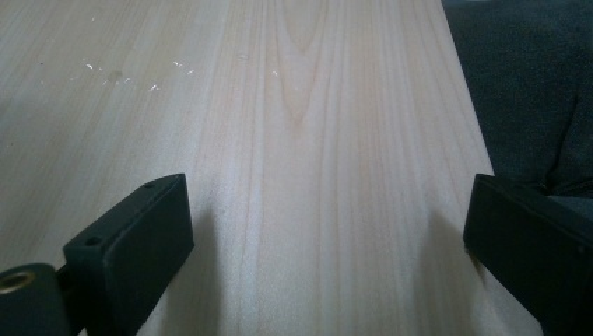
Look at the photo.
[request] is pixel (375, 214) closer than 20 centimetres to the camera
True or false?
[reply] true
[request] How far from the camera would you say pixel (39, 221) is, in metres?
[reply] The depth is 0.102 metres.
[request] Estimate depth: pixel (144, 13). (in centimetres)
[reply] 15.2 centimetres, roughly.
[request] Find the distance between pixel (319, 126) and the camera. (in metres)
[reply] 0.122 metres.
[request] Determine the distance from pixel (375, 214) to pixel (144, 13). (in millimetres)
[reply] It comes to 148 millimetres.
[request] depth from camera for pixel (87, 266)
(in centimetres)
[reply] Roughly 5.5 centimetres.
